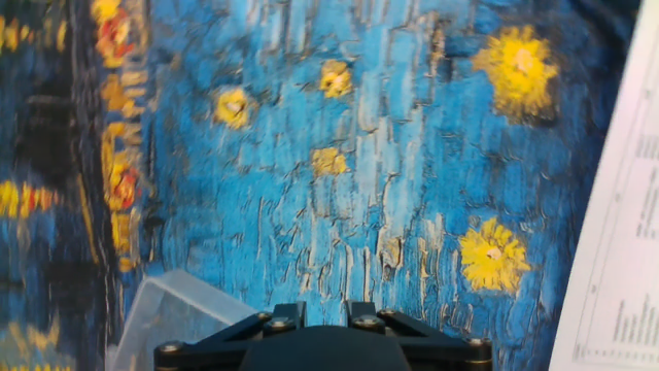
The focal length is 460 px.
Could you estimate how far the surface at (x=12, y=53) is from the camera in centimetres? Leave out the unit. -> 31.9
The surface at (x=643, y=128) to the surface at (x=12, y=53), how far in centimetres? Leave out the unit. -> 41.1
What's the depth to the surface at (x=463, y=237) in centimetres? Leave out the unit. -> 31.0
